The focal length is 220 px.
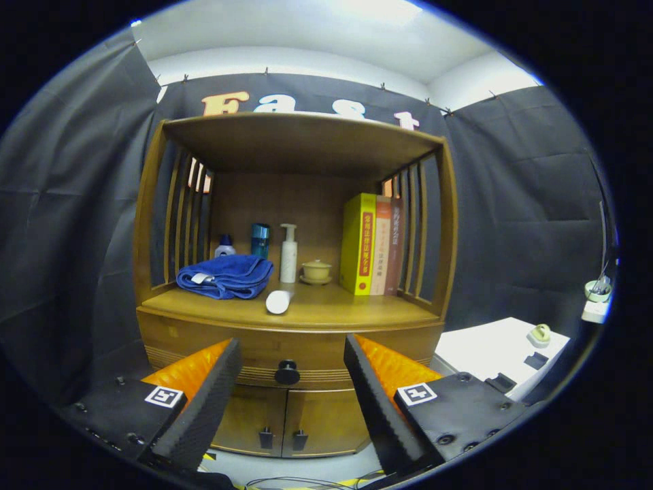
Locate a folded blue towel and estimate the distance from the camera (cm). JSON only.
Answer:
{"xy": [226, 275], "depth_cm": 42.7}

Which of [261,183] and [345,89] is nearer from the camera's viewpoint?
[261,183]

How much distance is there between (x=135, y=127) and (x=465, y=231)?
2.435 m

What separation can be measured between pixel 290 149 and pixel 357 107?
141.5 centimetres

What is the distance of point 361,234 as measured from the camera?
1.824 feet

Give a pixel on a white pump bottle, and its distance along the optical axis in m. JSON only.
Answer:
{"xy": [288, 253], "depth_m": 0.673}

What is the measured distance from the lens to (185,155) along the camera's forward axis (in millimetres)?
468

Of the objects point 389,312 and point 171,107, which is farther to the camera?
point 171,107

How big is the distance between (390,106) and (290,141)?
1.655 meters

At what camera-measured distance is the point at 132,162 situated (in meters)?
0.868

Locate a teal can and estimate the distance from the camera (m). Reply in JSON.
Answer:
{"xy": [260, 239], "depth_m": 0.648}

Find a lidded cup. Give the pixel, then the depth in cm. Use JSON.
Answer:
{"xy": [317, 271], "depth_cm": 63.8}

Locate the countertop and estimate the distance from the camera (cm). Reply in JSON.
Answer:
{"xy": [343, 309], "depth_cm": 41.8}

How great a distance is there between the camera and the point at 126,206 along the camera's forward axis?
0.838 metres

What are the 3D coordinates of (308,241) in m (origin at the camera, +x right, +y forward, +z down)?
(-0.058, 0.726, -0.014)

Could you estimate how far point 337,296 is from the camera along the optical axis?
531 millimetres

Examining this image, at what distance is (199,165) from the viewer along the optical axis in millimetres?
559

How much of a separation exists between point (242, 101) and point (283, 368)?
184.7cm

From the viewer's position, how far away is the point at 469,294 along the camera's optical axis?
1.322m

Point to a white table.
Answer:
[499,350]

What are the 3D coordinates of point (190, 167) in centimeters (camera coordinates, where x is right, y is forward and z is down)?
(-36.2, 49.6, -25.1)

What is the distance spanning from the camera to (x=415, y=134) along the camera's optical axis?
1.296 ft

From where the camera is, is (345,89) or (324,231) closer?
(324,231)
